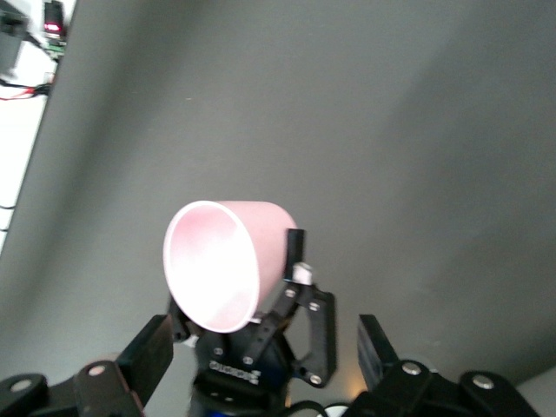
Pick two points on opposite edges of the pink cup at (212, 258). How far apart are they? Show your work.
True span: about 8.8 cm
Edge pixels: (164, 245), (280, 278)
Span in pixels = sqrt((280 - 164)^2 + (278 - 245)^2) = 121 px
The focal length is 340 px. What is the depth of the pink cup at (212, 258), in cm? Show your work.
Distance = focal length * true span / span in pixels = 340 * 8.8 / 121 = 24.7 cm
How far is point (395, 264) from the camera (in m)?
0.691
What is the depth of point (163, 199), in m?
0.716
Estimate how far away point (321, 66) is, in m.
0.569
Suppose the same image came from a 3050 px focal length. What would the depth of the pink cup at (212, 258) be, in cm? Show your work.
Distance = focal length * true span / span in pixels = 3050 * 8.8 / 121 = 221.8 cm
